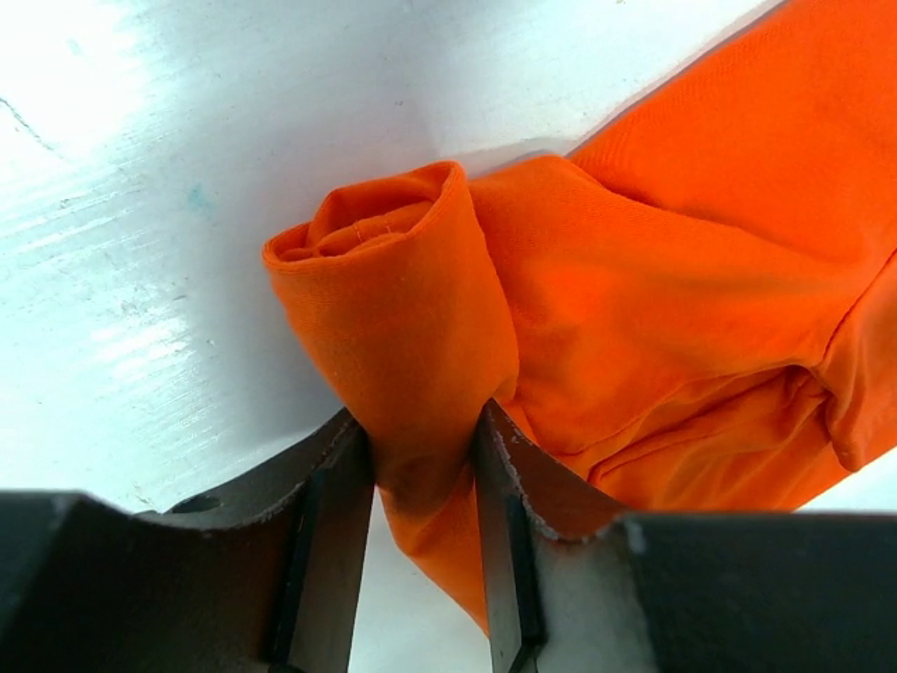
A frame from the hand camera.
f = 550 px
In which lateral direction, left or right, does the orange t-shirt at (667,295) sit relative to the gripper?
right
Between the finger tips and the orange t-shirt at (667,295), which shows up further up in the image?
the orange t-shirt at (667,295)
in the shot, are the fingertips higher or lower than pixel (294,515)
higher
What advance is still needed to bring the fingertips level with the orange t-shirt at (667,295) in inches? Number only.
1.2
